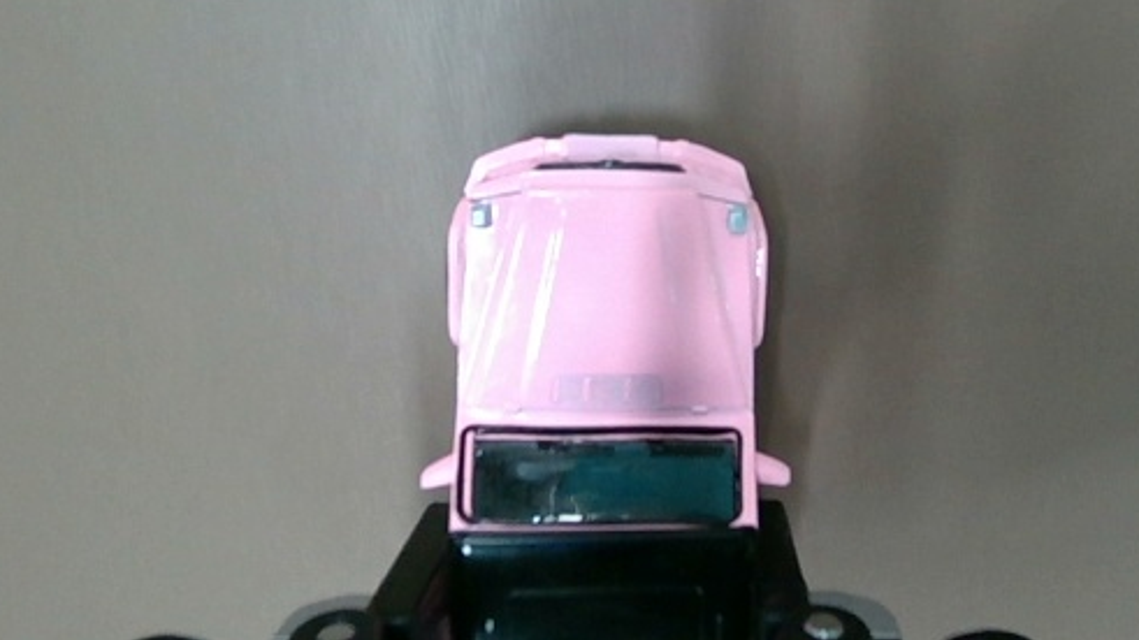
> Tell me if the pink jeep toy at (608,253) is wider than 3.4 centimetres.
yes
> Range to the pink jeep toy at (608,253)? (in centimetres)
13.4 centimetres or so.
